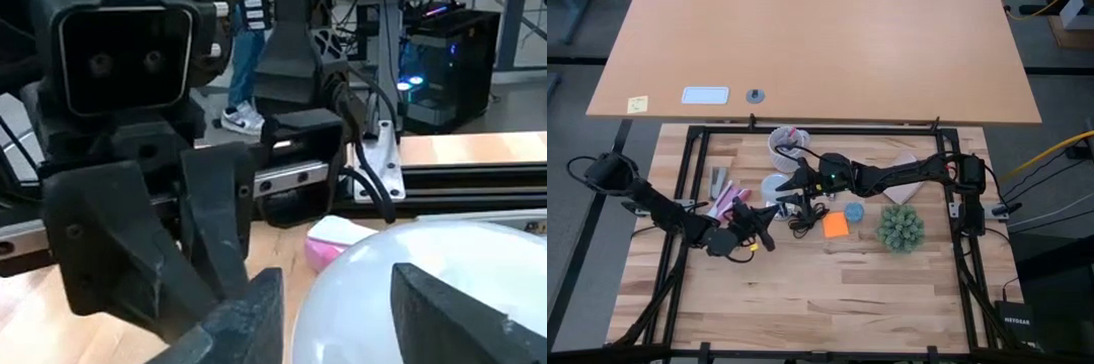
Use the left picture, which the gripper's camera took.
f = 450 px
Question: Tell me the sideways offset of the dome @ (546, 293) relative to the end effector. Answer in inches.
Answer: Just about 2.4 inches right.

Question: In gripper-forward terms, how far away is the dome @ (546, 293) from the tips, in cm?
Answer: About 1.8 centimeters along the axis.

